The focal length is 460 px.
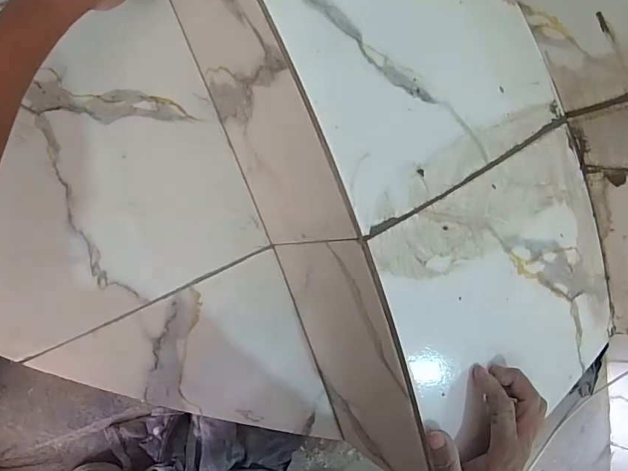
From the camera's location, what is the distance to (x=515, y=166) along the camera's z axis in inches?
15.26

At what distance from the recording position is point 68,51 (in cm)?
40.4

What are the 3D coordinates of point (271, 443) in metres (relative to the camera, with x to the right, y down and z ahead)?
(-0.047, 0.276, 0.562)

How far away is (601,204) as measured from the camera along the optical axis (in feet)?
1.424

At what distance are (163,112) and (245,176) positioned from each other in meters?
0.110

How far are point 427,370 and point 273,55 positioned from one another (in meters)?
0.261

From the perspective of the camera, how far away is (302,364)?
1.648 ft

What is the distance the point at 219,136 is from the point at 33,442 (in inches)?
18.39

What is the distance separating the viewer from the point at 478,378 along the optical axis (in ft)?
1.150

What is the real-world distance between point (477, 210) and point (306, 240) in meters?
0.151

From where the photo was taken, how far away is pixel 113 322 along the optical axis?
42.1cm

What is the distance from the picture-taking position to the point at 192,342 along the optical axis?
17.88 inches

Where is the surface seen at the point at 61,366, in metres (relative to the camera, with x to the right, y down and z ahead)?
(-0.249, 0.136, 0.398)

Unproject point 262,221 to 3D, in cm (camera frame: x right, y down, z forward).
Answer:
(-5.5, -1.4, 48.6)

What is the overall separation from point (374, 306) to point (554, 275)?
20.6 cm

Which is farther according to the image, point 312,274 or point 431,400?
point 312,274

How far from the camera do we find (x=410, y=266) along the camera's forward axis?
32.9 centimetres

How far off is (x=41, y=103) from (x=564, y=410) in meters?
1.146

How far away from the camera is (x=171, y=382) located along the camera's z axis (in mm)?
443
